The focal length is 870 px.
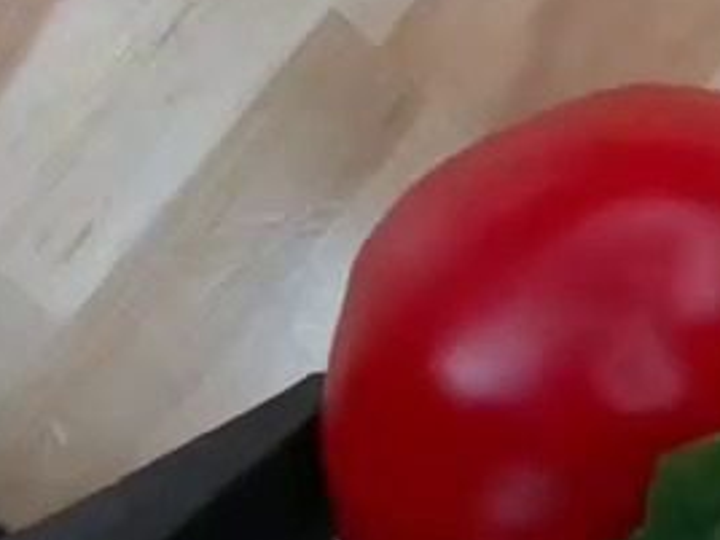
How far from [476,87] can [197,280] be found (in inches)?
2.12

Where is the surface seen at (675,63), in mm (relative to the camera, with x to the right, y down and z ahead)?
(42, -28, 111)

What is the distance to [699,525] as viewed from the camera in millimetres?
64

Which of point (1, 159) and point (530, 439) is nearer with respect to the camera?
point (530, 439)

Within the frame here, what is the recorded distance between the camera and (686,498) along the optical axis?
2.55 inches

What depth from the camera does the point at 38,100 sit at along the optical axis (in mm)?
137

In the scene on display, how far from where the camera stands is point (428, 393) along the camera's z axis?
0.251 ft

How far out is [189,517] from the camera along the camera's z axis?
7.4 centimetres

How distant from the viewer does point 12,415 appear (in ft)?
0.534

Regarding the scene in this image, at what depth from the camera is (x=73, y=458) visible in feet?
0.537

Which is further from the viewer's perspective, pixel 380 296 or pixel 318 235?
pixel 318 235

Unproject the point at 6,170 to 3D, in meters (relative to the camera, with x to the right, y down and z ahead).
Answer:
(-0.051, -0.015, 0.143)

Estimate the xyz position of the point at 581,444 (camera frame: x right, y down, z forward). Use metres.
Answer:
(0.018, 0.015, 0.070)

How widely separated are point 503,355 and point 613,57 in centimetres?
5.8

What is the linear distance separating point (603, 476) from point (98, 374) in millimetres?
105

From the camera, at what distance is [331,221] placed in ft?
0.438

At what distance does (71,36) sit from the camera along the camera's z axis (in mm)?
131

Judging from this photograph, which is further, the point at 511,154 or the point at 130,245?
the point at 130,245

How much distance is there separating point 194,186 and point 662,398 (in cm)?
8.7

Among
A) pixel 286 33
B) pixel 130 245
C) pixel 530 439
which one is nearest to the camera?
pixel 530 439

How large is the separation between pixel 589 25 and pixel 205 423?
0.297ft

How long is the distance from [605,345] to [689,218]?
0.013m

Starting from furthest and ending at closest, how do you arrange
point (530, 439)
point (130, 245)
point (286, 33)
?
point (130, 245) → point (286, 33) → point (530, 439)
